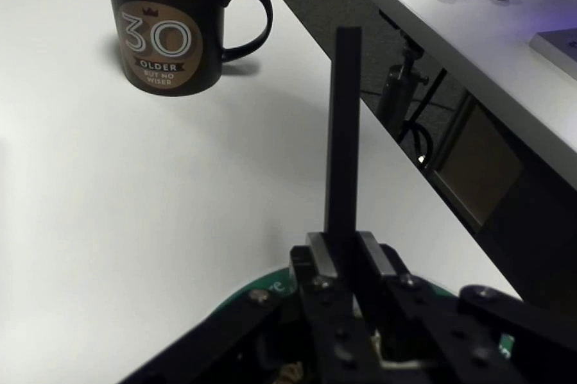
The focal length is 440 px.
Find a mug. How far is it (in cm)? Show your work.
Position in the image: (175, 55)
Edge pixels: (119, 39), (266, 39)
Span in pixels = 266 - 119 = 147 px
True span: about 11.8 cm
Depth = focal length * true span / span in pixels = 440 * 11.8 / 147 = 35.3 cm
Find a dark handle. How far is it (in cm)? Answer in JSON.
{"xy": [235, 54], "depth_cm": 37.9}
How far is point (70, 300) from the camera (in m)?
0.242
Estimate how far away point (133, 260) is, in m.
0.262
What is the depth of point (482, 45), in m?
0.427
